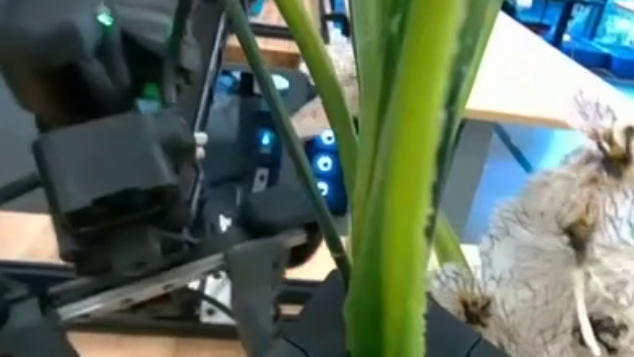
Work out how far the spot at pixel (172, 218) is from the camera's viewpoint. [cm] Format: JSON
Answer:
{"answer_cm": 24.0}
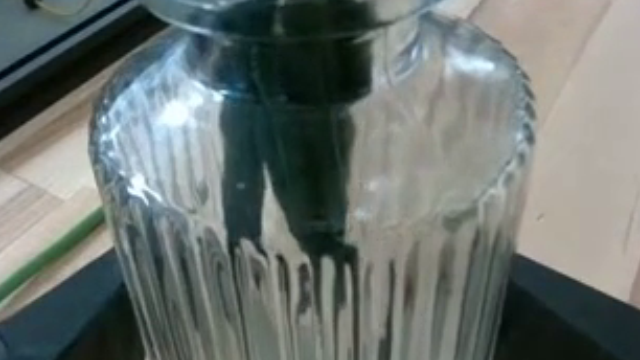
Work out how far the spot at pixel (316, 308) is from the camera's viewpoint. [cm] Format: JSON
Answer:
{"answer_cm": 6.4}
